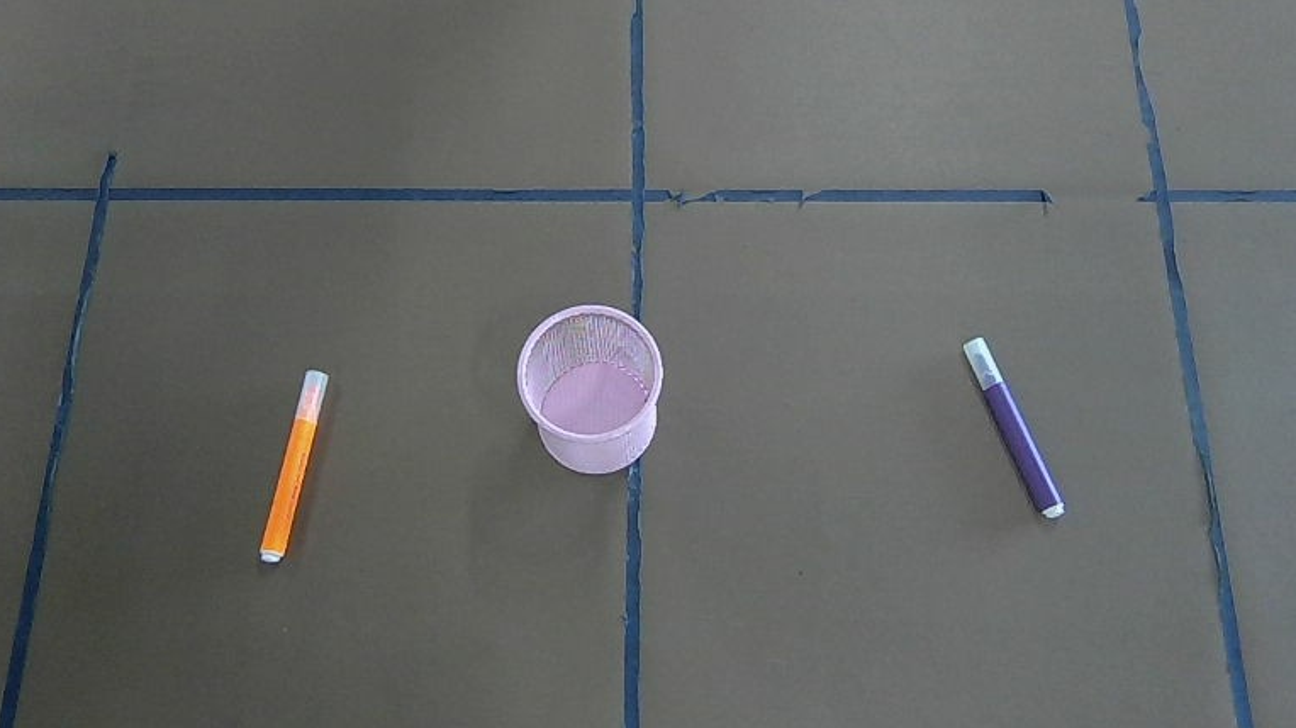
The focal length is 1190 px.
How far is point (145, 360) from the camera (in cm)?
85.1
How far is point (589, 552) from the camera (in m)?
0.798
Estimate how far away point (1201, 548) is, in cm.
80.5
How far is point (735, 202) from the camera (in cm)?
89.5
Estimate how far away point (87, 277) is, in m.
0.867
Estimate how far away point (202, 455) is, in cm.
82.4
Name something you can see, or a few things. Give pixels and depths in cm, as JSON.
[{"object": "purple highlighter pen", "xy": [1011, 426], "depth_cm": 82.7}, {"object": "orange highlighter pen", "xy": [285, 498], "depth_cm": 80.4}]
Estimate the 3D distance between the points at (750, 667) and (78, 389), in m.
0.505
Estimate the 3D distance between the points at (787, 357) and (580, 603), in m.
0.227
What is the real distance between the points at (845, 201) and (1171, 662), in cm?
39.1
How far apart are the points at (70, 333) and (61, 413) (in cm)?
6.3
